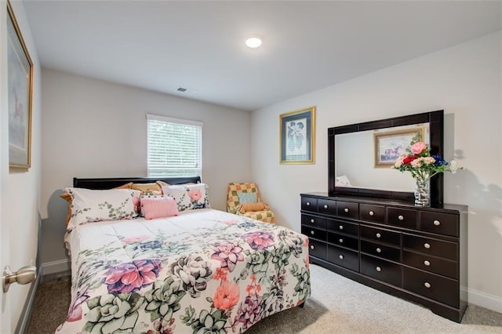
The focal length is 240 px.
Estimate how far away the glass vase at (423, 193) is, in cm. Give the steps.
Edge pixels: (421, 180), (422, 206)
True size ≈ 26.3 cm
Size in the image = √((422 − 421)² + (206 − 180)²) = 26 px
Distance from the camera = focal length × true size / size in the image = 240 × 26.3 / 26 = 242.8 cm
